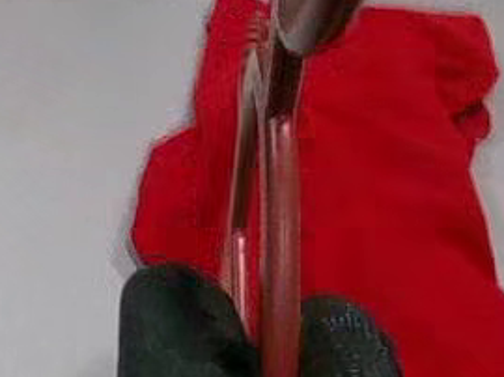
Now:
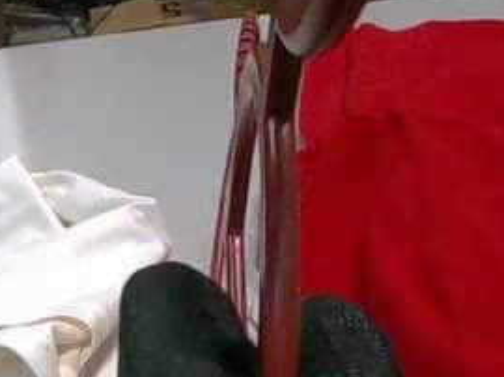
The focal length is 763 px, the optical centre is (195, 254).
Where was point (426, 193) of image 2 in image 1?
[310, 186]
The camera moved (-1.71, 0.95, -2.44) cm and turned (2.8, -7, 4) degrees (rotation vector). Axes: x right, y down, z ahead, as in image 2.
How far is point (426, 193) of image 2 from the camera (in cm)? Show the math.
In image 1: (310, 186)
Lens distortion: small
Without the rotation = (310, 186) rotated by (-2.8, 7, -4) degrees = (403, 211)
Shift in x = 403 - 426 = -23 px
Pixels from centre = 403 - 195 = 208 px
Depth = (focal length * move right - pixels from centre * move ahead) / shift = (763 * (-1.71) - 208 * (-2.44)) / (-23) = (-1304.73 - (-507.52)) / (-23) = -797.21 / (-23) = 34.7 cm
